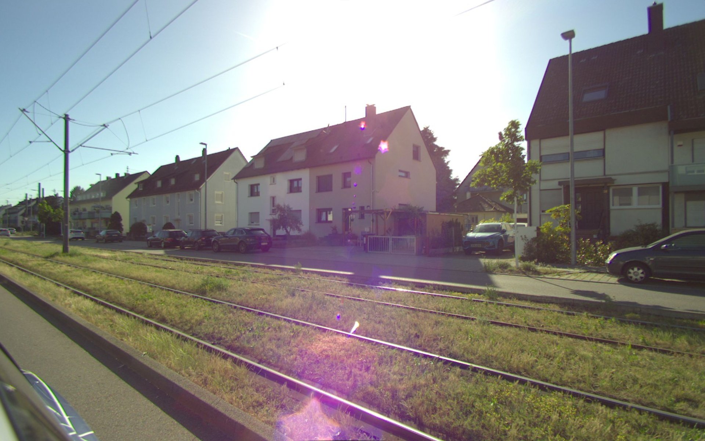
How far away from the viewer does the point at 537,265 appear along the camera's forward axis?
12.3m

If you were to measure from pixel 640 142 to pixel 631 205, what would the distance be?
9.54ft

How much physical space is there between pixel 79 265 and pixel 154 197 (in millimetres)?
41979

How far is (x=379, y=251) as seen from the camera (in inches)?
838

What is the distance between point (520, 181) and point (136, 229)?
1955 inches

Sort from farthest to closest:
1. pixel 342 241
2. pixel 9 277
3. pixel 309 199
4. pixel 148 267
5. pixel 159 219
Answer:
pixel 159 219 > pixel 309 199 > pixel 342 241 > pixel 148 267 > pixel 9 277

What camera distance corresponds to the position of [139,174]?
6926cm

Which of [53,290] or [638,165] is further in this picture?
[638,165]

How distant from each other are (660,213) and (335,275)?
53.0ft

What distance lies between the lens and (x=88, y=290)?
8.48 metres

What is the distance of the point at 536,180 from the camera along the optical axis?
12.2m

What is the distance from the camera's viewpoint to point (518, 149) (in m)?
12.1

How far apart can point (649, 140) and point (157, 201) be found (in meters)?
54.0

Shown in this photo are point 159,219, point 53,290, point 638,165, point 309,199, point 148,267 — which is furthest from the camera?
point 159,219

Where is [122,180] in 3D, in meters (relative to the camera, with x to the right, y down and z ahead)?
(-43.91, -7.25, 71.66)

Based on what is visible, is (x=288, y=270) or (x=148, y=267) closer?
(x=288, y=270)

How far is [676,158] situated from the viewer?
53.8ft

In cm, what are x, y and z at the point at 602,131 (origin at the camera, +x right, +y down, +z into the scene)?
(1286, -429, 1845)

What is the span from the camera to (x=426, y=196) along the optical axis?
33572 millimetres

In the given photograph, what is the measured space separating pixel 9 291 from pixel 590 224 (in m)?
22.8

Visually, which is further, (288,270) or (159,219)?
(159,219)

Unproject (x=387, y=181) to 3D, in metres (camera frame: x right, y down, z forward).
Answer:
(3.15, -2.85, 28.79)

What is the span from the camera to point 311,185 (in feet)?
105
